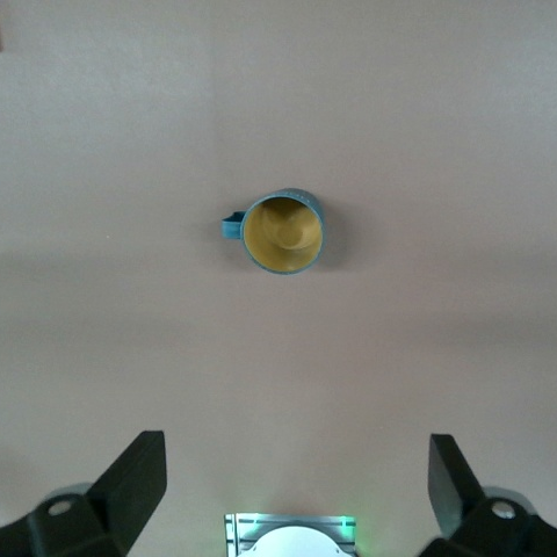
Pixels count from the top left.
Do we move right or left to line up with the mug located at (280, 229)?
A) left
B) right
A
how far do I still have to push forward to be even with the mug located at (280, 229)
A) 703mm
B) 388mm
B
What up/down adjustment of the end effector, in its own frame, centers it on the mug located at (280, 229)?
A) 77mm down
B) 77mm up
B
